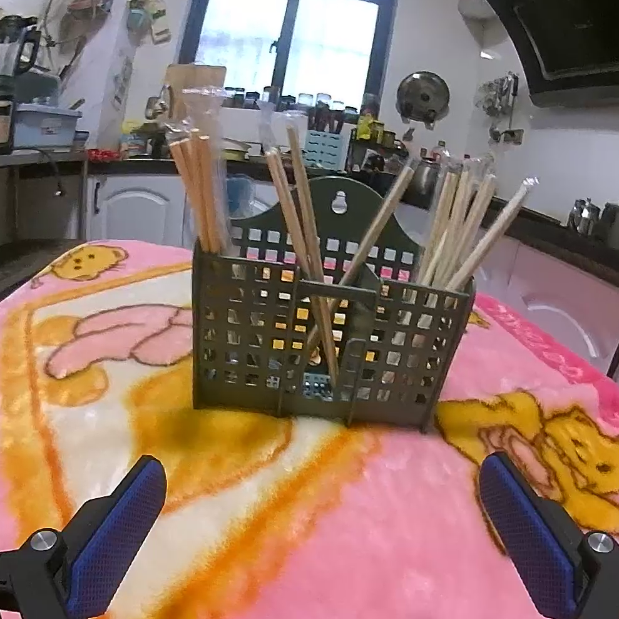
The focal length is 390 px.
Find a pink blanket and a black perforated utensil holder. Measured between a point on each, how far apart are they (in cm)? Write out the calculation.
Pink blanket: at (322, 595), depth ≈ 14.7 cm
Black perforated utensil holder: at (399, 333), depth ≈ 25.1 cm
Difference in the image plane ≈ 13.1 cm
Depth difference = 25.1 - 14.7 = 10.4 cm
Straight-line distance = √(difference in the image plane² + depth difference²) = √(13.1² + 10.4²) = 16.7 cm
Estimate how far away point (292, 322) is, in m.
0.236
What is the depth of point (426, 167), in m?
1.422
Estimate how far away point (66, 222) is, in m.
1.260
